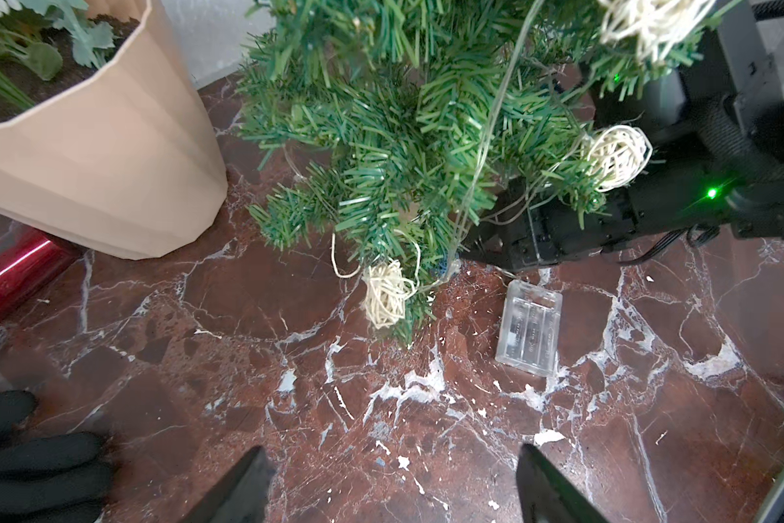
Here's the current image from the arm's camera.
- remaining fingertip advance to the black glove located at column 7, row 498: 8.7 cm
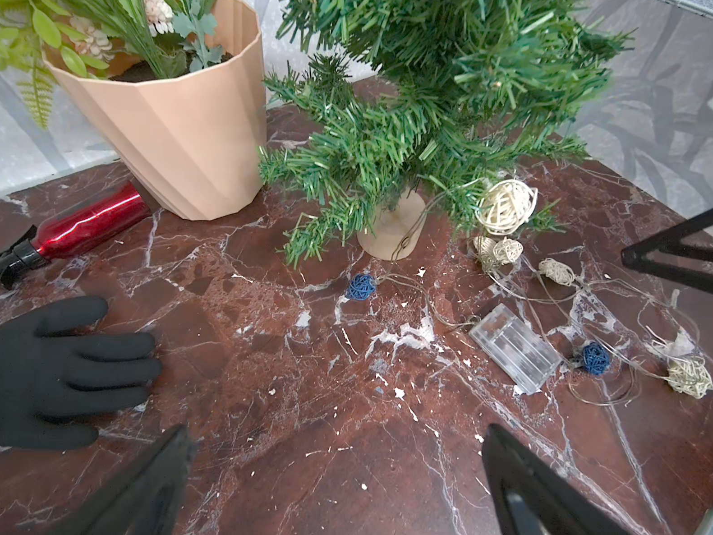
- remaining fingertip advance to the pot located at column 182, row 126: 24.3 cm
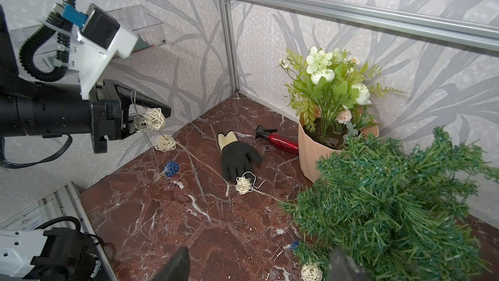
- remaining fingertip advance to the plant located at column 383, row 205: 12.9 cm
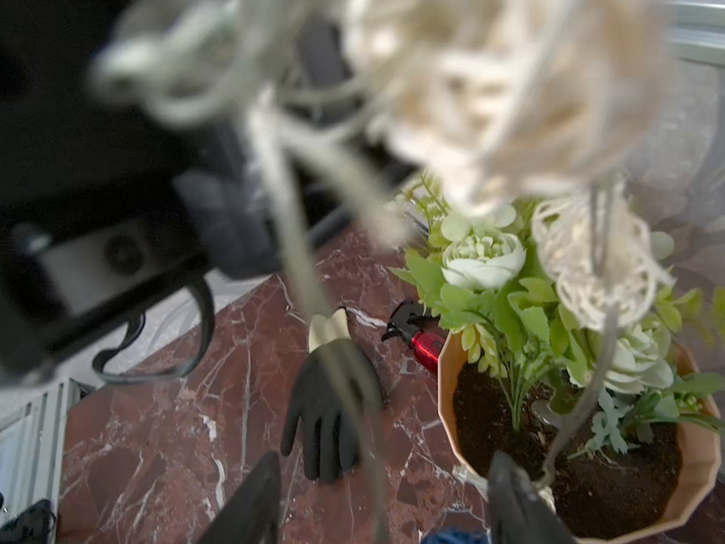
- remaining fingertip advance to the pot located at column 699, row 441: 12.3 cm
